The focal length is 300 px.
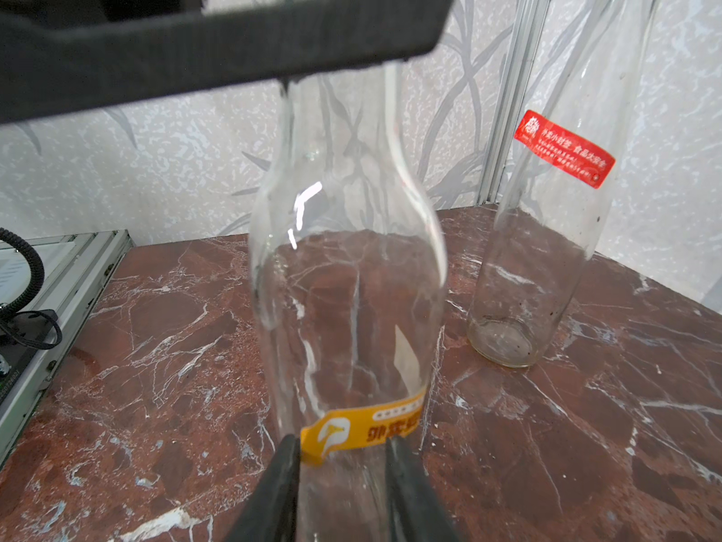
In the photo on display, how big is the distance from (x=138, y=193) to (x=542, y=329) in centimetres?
59.2

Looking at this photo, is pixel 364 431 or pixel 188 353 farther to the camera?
pixel 188 353

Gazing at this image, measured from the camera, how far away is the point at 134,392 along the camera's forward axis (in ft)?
0.828

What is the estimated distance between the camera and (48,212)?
453 mm

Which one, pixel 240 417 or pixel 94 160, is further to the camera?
pixel 94 160

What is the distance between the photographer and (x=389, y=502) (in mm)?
88

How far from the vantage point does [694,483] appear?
226 mm

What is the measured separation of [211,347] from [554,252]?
315mm

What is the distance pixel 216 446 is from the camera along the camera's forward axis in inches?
8.69

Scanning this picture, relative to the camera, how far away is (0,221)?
0.436 meters

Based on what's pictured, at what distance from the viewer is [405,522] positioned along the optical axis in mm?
69

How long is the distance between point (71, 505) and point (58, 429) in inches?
2.68

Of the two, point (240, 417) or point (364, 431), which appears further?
point (240, 417)

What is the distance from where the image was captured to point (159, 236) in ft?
1.722

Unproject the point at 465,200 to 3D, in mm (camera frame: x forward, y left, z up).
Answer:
(717, -235, 150)

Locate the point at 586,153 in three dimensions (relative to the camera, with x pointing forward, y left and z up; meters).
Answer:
(0.210, -0.146, 0.071)

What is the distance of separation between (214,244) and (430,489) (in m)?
0.479

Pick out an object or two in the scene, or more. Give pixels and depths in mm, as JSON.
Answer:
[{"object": "red-brown marble tabletop", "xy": [152, 375], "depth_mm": 267}, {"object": "yellow label", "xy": [362, 429], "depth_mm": 92}, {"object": "red-labelled bottle", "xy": [540, 235], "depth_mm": 242}]
